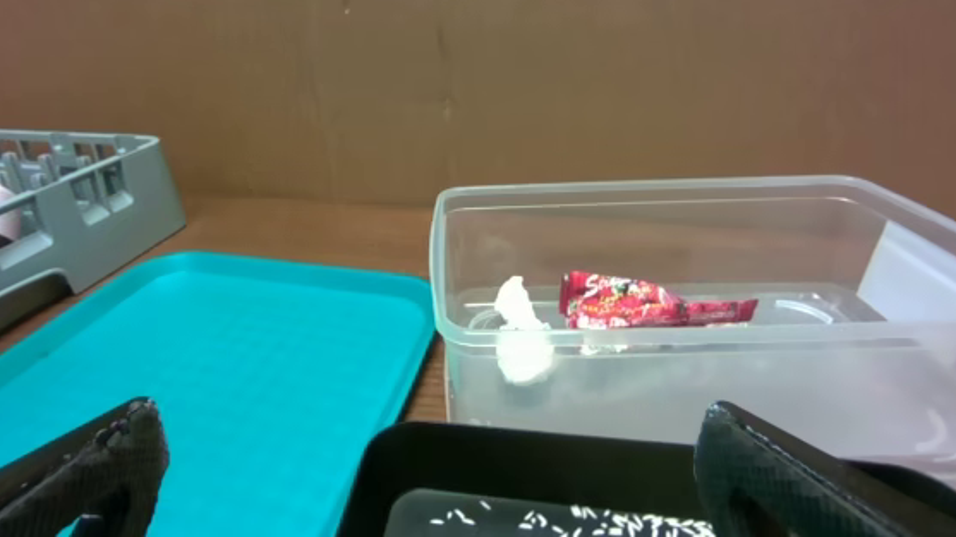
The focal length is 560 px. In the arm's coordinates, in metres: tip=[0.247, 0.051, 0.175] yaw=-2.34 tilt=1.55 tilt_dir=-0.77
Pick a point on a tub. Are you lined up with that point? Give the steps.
Tub: at (658, 383)
Going straight down, the gripper lands: below the picture
Error right in the picture ≈ 0.105 m
Error up in the picture ≈ 0.139 m
Picture right, in the arm's axes = (cos(yaw), sin(yaw)) = (cos(-2.34), sin(-2.34)) = (-0.696, -0.718)
Picture up, in the arm's axes = (-sin(yaw), cos(yaw)) = (0.718, -0.696)
Move = error right × picture right + error up × picture up = 0.105 × (-0.696, -0.718) + 0.139 × (0.718, -0.696) = (0.027, -0.172) m
Goal = tip + move = (0.247, 0.051) + (0.027, -0.172) = (0.274, -0.121) m
Distance to move = √(0.027² + (-0.172)²) = 0.174 m
Lined up (within 0.02 m)? 0.174 ≥ 0.02, so no
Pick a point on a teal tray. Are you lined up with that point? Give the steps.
Teal tray: at (227, 368)
Going straight down, the gripper lands: below the picture
Error right in the picture ≈ -0.154 m
Error up in the picture ≈ 0.247 m
Picture right, in the arm's axes = (cos(yaw), sin(yaw)) = (cos(-2.34), sin(-2.34)) = (-0.696, -0.718)
Picture up, in the arm's axes = (-sin(yaw), cos(yaw)) = (0.718, -0.696)
Move = error right × picture right + error up × picture up = -0.154 × (-0.696, -0.718) + 0.247 × (0.718, -0.696) = (0.285, -0.061) m
Goal = tip + move = (0.247, 0.051) + (0.285, -0.061) = (0.532, -0.010) m
Distance to move = √(0.285² + (-0.061)²) = 0.291 m
Lined up (within 0.02 m)? 0.291 ≥ 0.02, so no
